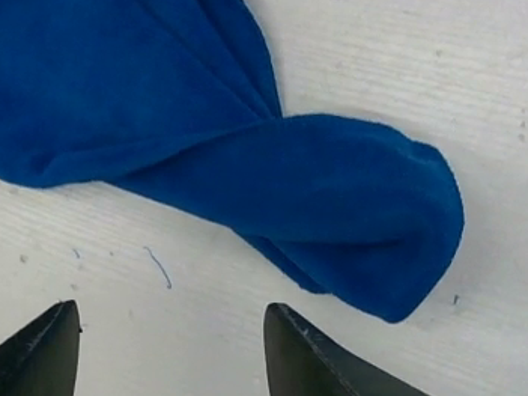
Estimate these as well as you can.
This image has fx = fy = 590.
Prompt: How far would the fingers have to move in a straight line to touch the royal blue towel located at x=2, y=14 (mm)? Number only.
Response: 208

